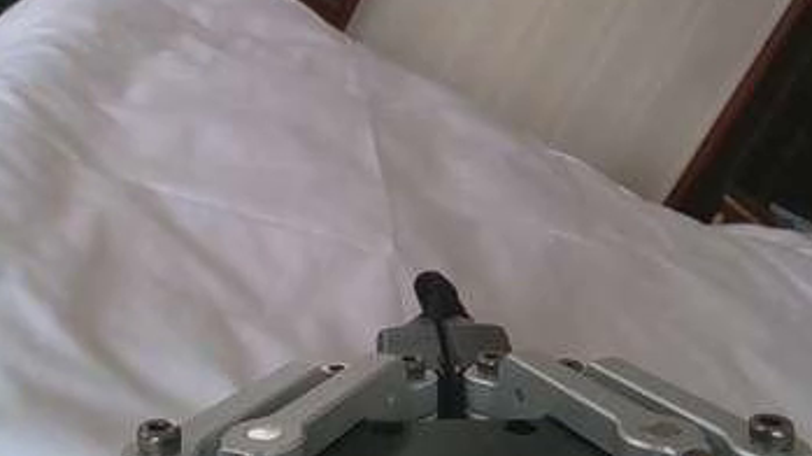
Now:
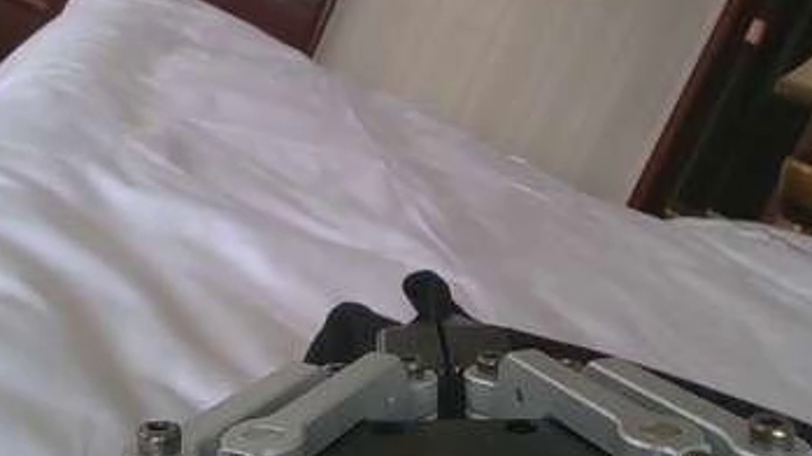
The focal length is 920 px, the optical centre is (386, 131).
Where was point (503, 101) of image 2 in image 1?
[561, 56]
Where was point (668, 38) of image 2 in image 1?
[746, 1]
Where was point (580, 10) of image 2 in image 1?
out of view
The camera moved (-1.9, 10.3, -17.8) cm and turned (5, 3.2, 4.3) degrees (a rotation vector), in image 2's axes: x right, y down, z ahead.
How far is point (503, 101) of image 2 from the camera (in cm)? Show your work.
Same point in image 1: (561, 56)
Lens distortion: small
Without the rotation = (561, 56) rotated by (-5, -3.2, -4.3) degrees = (505, 126)
Disparity in y = 126 - 101 = 25 px
Pixels from centre = 126 - 131 = -5 px
Depth = (focal length × move down - pixels from centre × move ahead) / disparity = (920 × 10.3 - (-5) × (-17.8)) / 25 = (9476 - 89) / 25 = 9387 / 25 = 375.5 cm
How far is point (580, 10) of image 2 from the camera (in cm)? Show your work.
Same point in image 1: out of view, so can't triangulate
Estimated depth ≈ 374.4 cm
